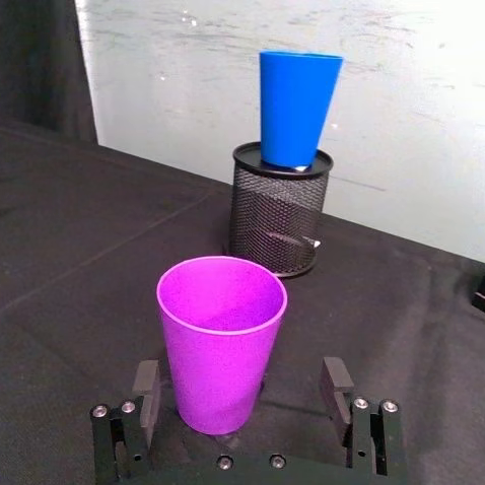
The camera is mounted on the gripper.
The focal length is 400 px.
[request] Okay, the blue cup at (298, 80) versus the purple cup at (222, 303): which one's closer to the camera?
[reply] The purple cup
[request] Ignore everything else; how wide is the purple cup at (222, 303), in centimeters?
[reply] Approx. 5.4 cm
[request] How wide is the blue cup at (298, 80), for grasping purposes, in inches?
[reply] Approx. 2.0 in
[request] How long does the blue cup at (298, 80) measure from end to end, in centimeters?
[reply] Approx. 8.3 cm
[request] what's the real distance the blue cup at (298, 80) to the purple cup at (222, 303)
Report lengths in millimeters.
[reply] Approx. 169 mm
